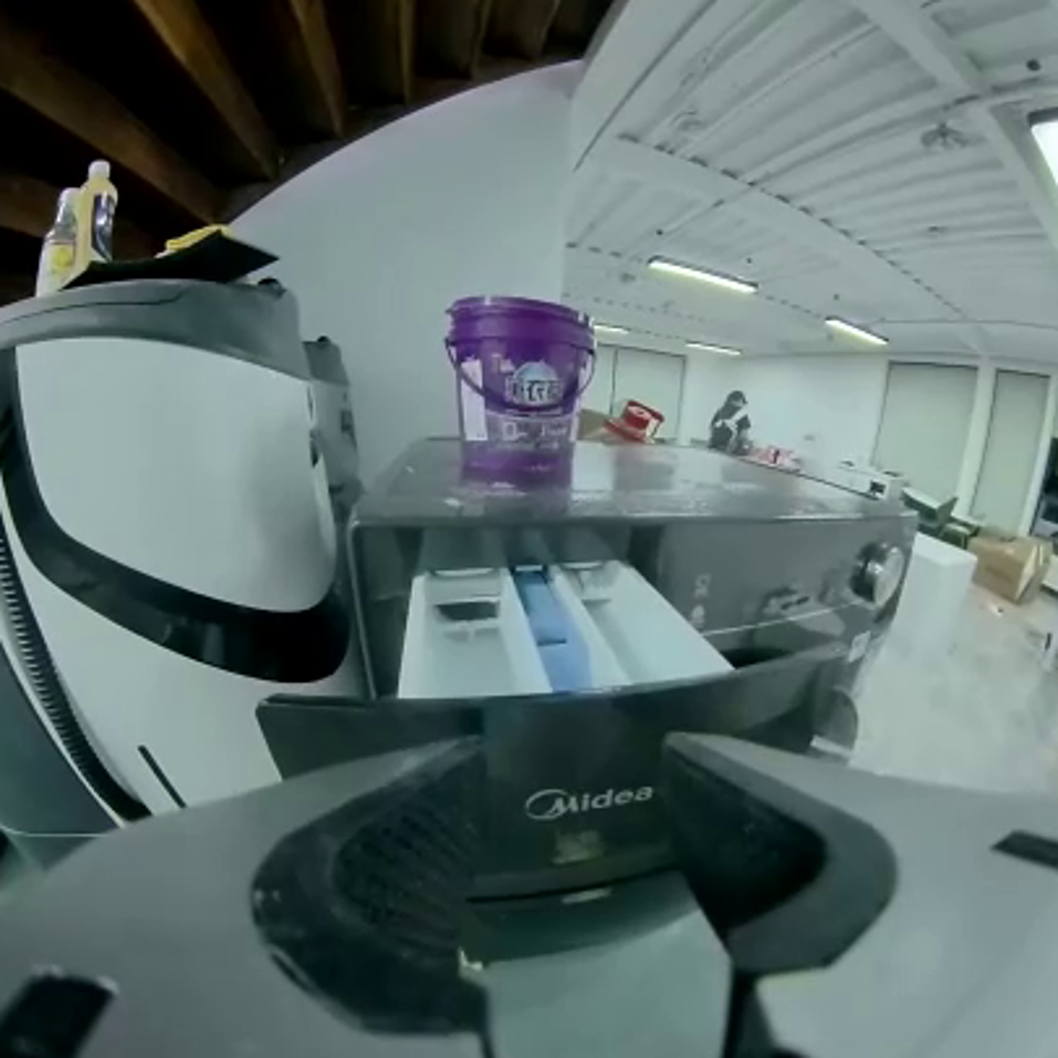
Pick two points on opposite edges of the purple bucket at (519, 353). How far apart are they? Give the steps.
Physical size ~ 13.8 cm
Edge pixels: (457, 390), (582, 390)
Apparent size = 582 - 457 = 125 px
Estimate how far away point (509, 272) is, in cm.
146.6
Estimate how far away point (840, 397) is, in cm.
513.3
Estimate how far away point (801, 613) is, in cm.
34.2
